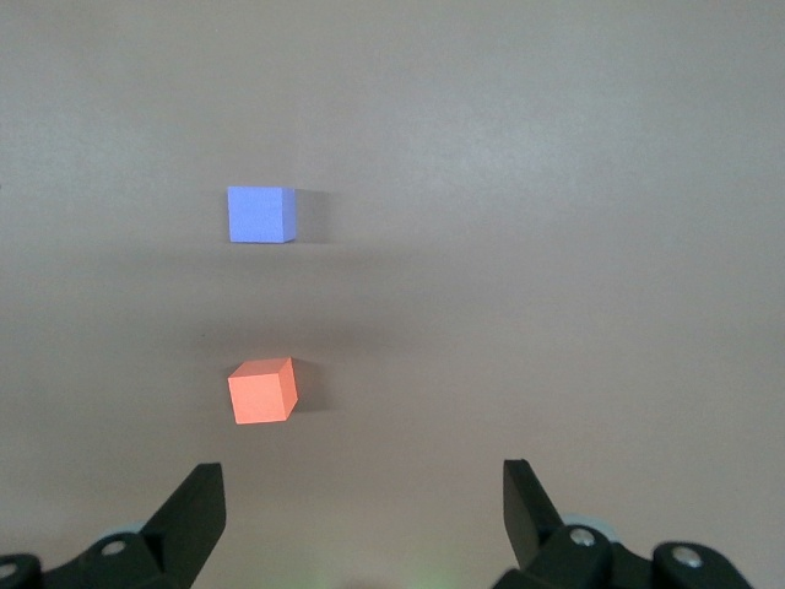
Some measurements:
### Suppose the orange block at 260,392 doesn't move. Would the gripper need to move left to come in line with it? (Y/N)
Y

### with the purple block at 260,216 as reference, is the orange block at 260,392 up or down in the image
down

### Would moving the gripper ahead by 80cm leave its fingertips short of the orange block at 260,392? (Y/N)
N

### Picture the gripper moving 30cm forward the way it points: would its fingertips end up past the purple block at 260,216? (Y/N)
N

